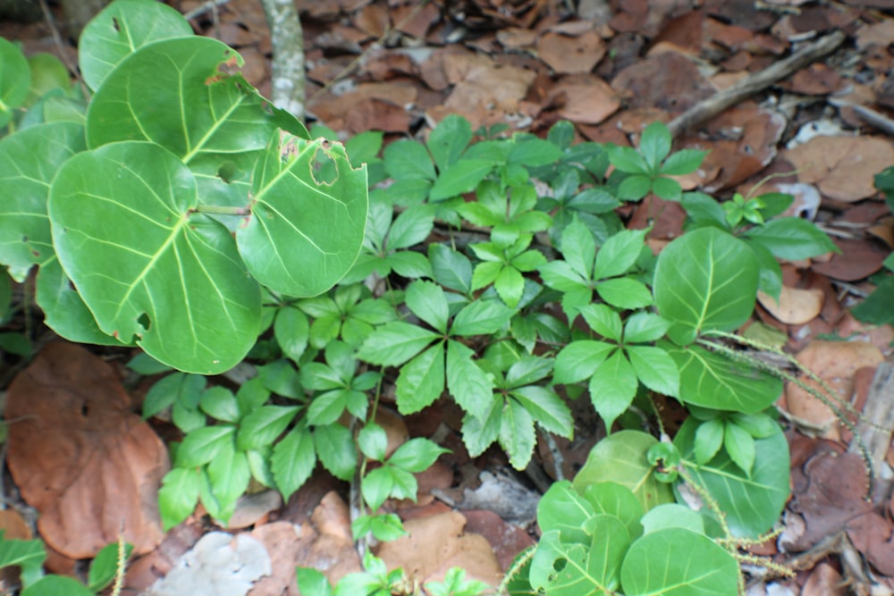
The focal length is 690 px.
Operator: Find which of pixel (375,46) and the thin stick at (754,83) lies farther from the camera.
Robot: Pixel (375,46), it's more distant.
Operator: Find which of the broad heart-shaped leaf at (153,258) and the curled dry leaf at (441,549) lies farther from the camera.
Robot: The curled dry leaf, it's more distant.
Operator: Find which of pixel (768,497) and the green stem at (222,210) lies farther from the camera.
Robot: Pixel (768,497), it's more distant.
